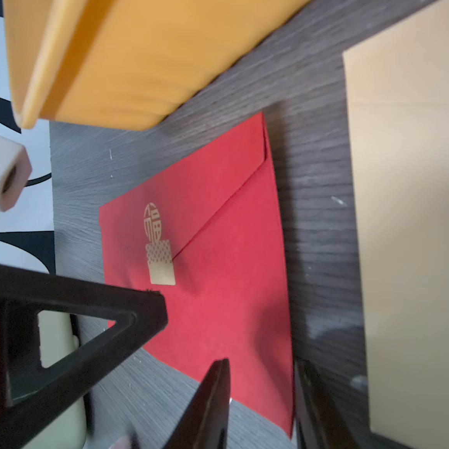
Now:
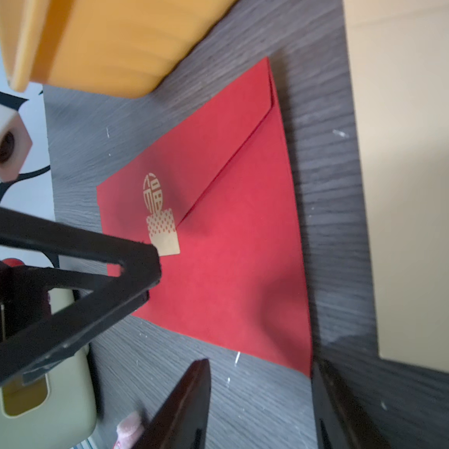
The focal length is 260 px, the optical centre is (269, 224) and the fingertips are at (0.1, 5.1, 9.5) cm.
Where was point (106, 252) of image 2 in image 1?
[120, 304]
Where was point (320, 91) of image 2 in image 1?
[320, 157]
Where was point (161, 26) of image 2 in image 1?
[167, 78]
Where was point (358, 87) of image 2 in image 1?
[358, 161]
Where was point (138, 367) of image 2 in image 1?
[131, 390]
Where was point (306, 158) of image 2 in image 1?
[305, 218]
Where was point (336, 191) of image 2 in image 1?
[333, 255]
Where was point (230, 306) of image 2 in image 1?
[219, 346]
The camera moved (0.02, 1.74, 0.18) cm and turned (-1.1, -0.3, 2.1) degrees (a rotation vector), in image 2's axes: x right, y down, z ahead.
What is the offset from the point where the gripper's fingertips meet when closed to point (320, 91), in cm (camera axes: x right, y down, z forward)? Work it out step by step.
In image 1: (320, 157)
Lens distortion: small, but non-square pixels can throw off triangulation
Depth ~ 8.6 cm
Right of the camera ~ 1.7 cm
Down from the camera ~ -4.1 cm
From the fingertips = (right, down, depth) - fingertips = (1.7, -4.1, 8.6) - (0.1, 5.1, 9.5) = (1.6, -9.2, -0.9) cm
Between the fingers? no
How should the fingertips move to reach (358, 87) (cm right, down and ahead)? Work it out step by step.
In image 1: (358, 161)
Lens distortion: small
Without the rotation = (358, 161) rotated by (1.1, 0.3, -2.1) degrees = (357, 152)
Parallax in y = 152 - 87 = 65 px
Pixels from centre = 152 - 224 = -72 px
Depth = (focal length * move down - pixels from centre * move ahead) / parallax = (260 * 1.74 - (-72) * 0.18) / 65 = (452.4 - (-12.96)) / 65 = 465.36 / 65 = 7.2 cm
Right of the camera ~ 2.5 cm
Down from the camera ~ -3.5 cm
From the fingertips = (right, down, depth) - fingertips = (2.5, -3.5, 7.2) - (0.1, 5.1, 9.5) = (2.4, -8.6, -2.3) cm
Between the fingers? no
